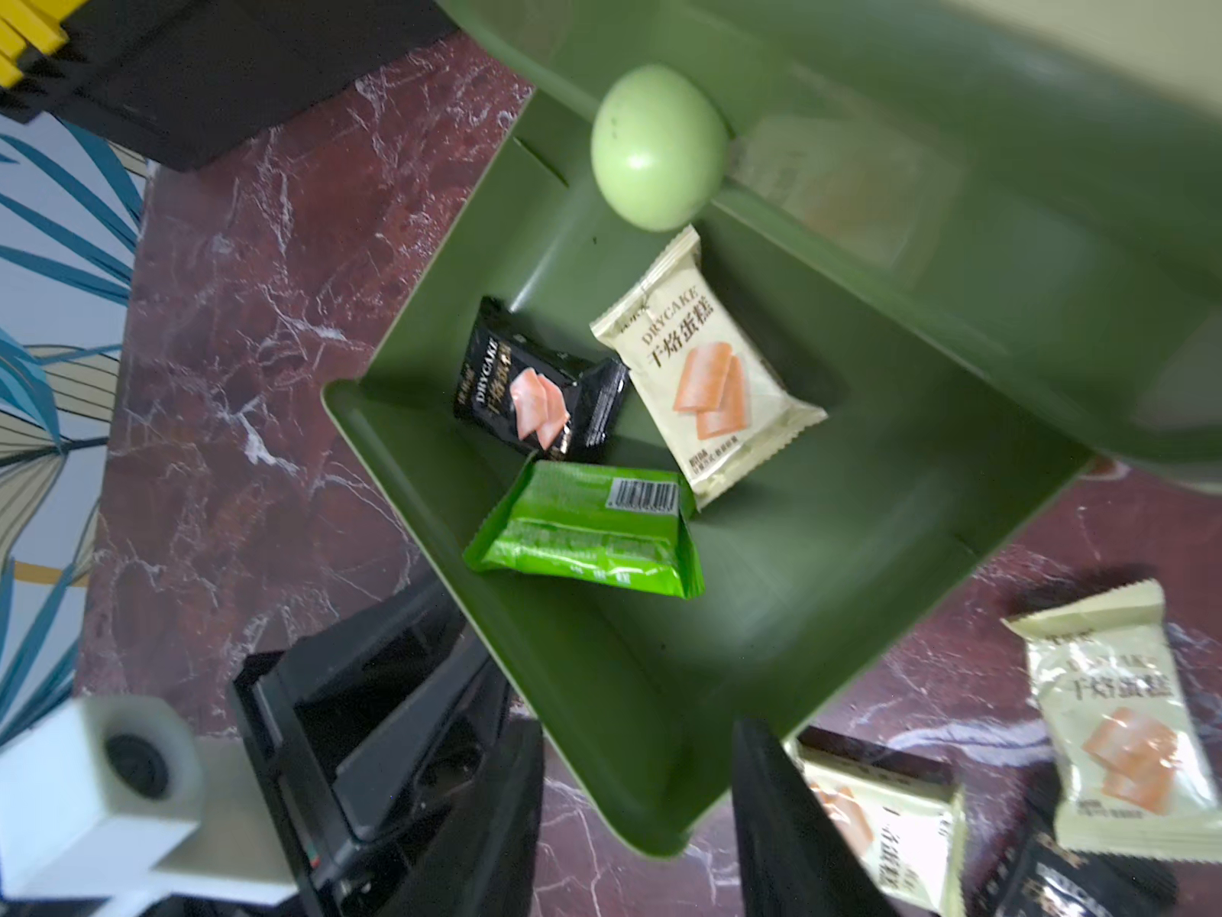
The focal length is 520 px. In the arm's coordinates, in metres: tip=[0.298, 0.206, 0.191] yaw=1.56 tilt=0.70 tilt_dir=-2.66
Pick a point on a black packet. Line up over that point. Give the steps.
Black packet: pixel (501, 354)
Spot straight below the gripper: (747, 631)
Error right in the picture ≈ -0.096 m
Error up in the picture ≈ 0.106 m
Picture right, in the arm's axes = (cos(yaw), sin(yaw)) = (cos(1.56), sin(1.56)) = (0.011, 1.000)
Picture up, in the arm's axes = (-sin(yaw), cos(yaw)) = (-1.000, 0.011)
Move = error right · picture right + error up · picture up = -0.096 · (0.011, 1.000) + 0.106 · (-1.000, 0.011) = (-0.107, -0.095) m
Target = tip + move = (0.298, 0.206) + (-0.107, -0.095) = (0.191, 0.111) m
Distance to move = √((-0.107)² + (-0.095)²) = 0.143 m
Lined up before the move (within 0.02 m)? 0.143 ≥ 0.02, so no
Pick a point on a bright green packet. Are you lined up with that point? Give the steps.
Bright green packet: pixel (593, 523)
Spot straight below the gripper: (747, 631)
Error right in the picture ≈ -0.042 m
Error up in the picture ≈ 0.039 m
Picture right, in the arm's axes = (cos(yaw), sin(yaw)) = (cos(1.56), sin(1.56)) = (0.011, 1.000)
Picture up, in the arm's axes = (-sin(yaw), cos(yaw)) = (-1.000, 0.011)
Move = error right · picture right + error up · picture up = -0.042 · (0.011, 1.000) + 0.039 · (-1.000, 0.011) = (-0.039, -0.042) m
Target = tip + move = (0.298, 0.206) + (-0.039, -0.042) = (0.259, 0.164) m
Distance to move = √((-0.039)² + (-0.042)²) = 0.057 m
Lined up (within 0.02 m)? 0.057 ≥ 0.02, so no
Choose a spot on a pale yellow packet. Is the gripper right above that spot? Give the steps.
Pale yellow packet: pixel (1142, 804)
Spot straight below the gripper: (747, 631)
Error right in the picture ≈ 0.136 m
Error up in the picture ≈ -0.057 m
Picture right, in the arm's axes = (cos(yaw), sin(yaw)) = (cos(1.56), sin(1.56)) = (0.011, 1.000)
Picture up, in the arm's axes = (-sin(yaw), cos(yaw)) = (-1.000, 0.011)
Move = error right · picture right + error up · picture up = 0.136 · (0.011, 1.000) + (-0.057) · (-1.000, 0.011) = (0.058, 0.135) m
Target = tip + move = (0.298, 0.206) + (0.058, 0.135) = (0.356, 0.341) m
Distance to move = √(0.058² + 0.135²) = 0.147 m
Lined up (within 0.02 m)? 0.147 ≥ 0.02, so no
